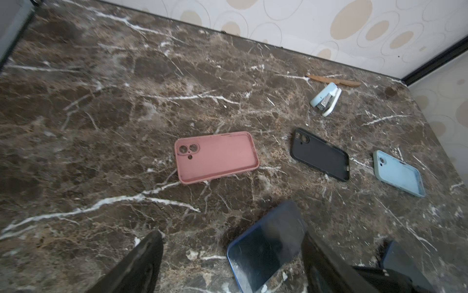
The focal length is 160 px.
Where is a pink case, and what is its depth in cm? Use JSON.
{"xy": [217, 155], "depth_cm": 30.2}
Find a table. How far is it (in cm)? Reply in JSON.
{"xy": [75, 114], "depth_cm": 26.2}
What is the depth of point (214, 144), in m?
0.309
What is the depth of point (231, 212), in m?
0.274
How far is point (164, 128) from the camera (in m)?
0.295
